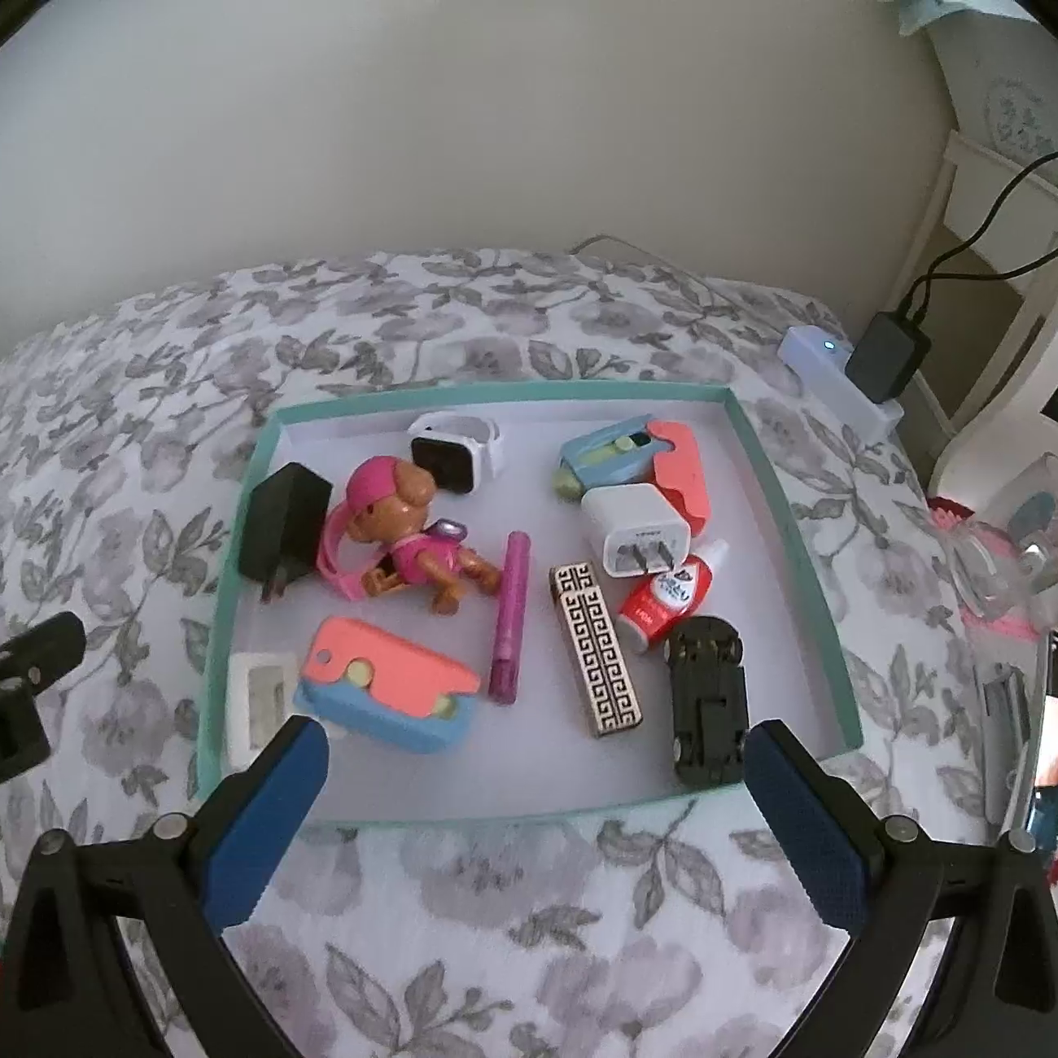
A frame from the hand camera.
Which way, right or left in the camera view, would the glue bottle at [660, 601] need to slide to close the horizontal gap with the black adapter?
right
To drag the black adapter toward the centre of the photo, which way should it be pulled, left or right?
left
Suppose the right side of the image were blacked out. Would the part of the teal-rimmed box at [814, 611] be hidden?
yes
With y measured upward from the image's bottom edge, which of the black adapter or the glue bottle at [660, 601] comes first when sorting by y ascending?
the glue bottle
